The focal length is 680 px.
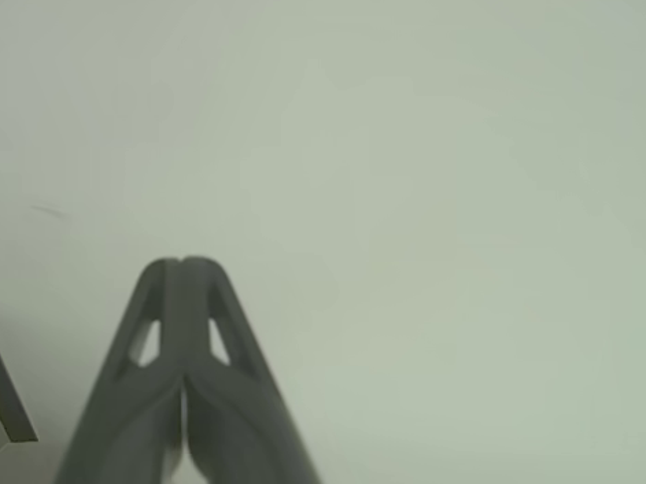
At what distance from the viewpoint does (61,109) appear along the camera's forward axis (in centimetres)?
66.3

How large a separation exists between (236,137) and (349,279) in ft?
0.738

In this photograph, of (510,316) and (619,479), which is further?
(619,479)

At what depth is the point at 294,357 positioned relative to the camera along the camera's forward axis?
0.891 m

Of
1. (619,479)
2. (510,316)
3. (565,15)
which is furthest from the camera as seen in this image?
(619,479)

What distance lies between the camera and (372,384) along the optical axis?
0.923m

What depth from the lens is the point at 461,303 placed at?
33.21 inches

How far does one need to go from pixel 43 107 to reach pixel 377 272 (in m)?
0.420

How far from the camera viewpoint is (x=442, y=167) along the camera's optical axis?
2.403ft

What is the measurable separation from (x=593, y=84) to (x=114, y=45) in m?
0.461

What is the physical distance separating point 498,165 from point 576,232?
4.93 inches

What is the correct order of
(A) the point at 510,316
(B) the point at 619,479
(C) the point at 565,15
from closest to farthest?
1. (C) the point at 565,15
2. (A) the point at 510,316
3. (B) the point at 619,479

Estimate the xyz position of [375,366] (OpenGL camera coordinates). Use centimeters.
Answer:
(6.2, -15.8, -90.4)

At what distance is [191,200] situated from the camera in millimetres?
741

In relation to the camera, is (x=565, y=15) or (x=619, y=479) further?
(x=619, y=479)

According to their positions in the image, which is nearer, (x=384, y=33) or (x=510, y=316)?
(x=384, y=33)

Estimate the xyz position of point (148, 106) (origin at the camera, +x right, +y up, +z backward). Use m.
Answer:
(-0.178, 0.139, -0.669)

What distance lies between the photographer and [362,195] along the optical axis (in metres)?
0.747

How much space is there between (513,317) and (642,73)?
0.314m

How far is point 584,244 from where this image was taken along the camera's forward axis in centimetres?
79.8

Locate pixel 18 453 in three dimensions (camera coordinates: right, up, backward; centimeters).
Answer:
(-33.6, -23.8, -72.1)

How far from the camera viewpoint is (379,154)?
2.357 ft

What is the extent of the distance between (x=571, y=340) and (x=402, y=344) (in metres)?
0.196
